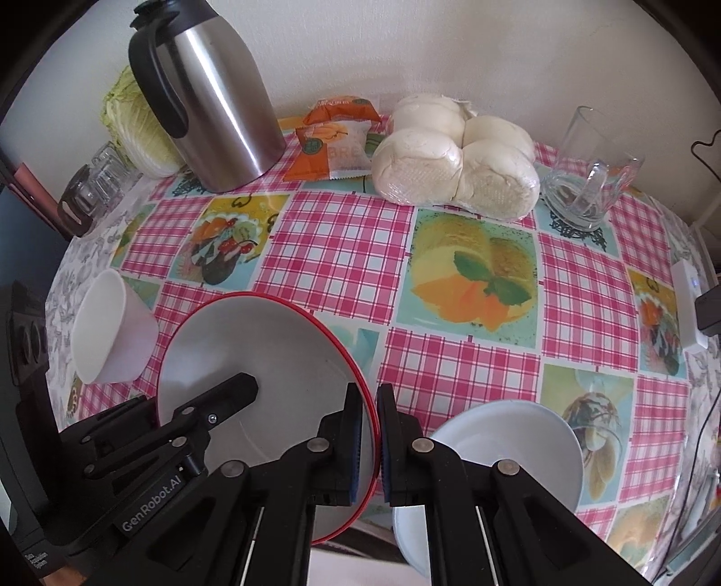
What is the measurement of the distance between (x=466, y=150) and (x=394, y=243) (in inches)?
4.02

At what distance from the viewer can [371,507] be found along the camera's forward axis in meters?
0.162

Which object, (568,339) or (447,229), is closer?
(568,339)

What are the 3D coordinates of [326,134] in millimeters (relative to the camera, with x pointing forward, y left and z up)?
(235, 40, 186)

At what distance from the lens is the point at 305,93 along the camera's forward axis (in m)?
0.322

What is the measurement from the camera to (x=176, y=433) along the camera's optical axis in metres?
0.091

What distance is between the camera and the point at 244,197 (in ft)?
0.910

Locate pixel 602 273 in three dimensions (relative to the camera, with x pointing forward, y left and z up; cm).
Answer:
(20.0, -23.8, 4.5)

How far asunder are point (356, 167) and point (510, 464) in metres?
0.264

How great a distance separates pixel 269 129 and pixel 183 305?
0.223 m

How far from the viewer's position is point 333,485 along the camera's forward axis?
2.60 inches

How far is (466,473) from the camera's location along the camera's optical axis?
6.5 cm

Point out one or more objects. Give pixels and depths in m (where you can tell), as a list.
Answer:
- small white bowl [108,334]
- pale white bowl [509,442]: 0.139 m
- steel jug [216,104]: 0.183 m
- glass mug [586,189]
- cabbage [131,131]
- orange snack packet [336,135]: 0.234 m

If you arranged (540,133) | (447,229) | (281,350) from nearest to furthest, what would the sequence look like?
1. (281,350)
2. (447,229)
3. (540,133)

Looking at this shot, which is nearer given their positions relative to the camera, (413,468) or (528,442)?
(413,468)

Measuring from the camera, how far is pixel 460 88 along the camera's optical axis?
27.2 centimetres

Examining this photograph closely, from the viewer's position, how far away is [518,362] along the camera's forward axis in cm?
18.6

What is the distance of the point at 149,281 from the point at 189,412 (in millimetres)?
245
